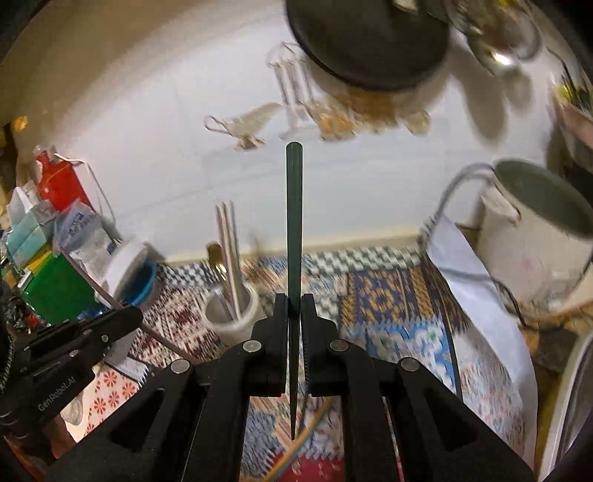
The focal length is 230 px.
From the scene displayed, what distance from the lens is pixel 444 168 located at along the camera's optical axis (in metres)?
0.33

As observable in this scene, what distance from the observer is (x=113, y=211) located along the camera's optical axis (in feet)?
1.57

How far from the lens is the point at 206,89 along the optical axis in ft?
0.96

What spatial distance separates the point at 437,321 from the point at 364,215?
9.24 inches

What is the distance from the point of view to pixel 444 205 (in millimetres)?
371

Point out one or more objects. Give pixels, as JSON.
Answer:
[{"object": "dark green chopstick", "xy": [294, 208]}]

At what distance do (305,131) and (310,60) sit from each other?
11.9 cm

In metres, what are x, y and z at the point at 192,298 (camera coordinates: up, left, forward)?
(-0.122, 0.220, 0.478)

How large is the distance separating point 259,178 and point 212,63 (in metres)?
0.23

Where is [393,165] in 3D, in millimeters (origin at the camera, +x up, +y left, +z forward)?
(135, -177, 347)

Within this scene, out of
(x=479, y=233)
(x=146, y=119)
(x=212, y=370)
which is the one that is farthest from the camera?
(x=479, y=233)

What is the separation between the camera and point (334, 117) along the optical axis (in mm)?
311

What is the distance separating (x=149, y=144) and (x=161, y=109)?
79 mm

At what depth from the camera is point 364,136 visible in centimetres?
32.4

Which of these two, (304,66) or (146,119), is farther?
(146,119)

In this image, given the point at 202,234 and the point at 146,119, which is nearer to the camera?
the point at 146,119

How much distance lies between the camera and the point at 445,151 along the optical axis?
308 millimetres

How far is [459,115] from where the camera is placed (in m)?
0.26
